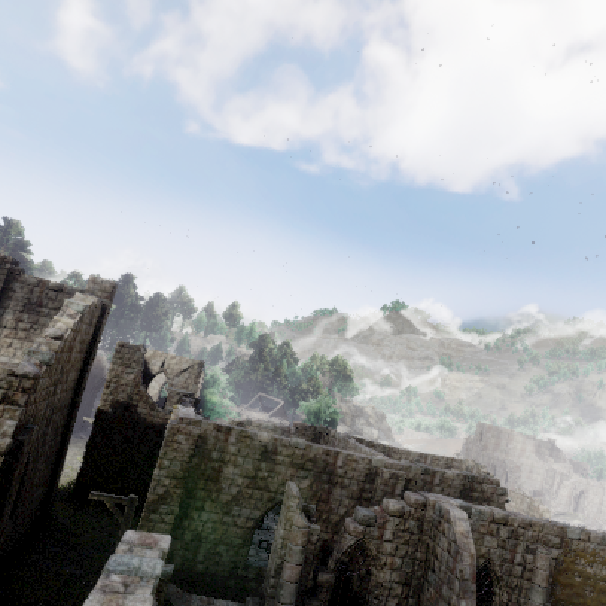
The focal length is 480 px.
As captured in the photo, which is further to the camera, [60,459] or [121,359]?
[121,359]

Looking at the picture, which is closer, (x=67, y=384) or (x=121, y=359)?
(x=67, y=384)

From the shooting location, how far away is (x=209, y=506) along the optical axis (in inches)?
782

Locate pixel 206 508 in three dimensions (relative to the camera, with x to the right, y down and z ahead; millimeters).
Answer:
(-4068, 8784, 19832)

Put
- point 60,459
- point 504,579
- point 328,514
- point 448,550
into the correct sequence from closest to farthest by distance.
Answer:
point 448,550 < point 504,579 < point 328,514 < point 60,459

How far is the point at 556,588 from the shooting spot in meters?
18.3

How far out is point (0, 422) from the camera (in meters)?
15.7

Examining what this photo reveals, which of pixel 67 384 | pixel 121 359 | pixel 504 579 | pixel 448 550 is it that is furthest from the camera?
pixel 121 359

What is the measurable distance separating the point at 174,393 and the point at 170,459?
1441 centimetres

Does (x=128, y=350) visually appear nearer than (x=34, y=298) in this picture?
No

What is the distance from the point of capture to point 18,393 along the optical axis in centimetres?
1647

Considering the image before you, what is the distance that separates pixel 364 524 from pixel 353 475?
13.7ft

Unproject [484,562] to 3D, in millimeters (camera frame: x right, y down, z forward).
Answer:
(7213, 10314, 17911)

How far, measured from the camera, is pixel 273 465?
20.7 metres

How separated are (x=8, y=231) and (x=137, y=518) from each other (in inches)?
2212

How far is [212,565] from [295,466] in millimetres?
5263

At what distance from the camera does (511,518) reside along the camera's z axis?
60.2 ft

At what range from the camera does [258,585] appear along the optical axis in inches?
778

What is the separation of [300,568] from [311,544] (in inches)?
34.5

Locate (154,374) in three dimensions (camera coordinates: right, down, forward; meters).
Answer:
(-11.86, 5.91, 38.47)

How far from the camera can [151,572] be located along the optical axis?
6.59 metres

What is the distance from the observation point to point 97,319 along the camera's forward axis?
25.8m

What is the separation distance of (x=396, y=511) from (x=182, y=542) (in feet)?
29.6
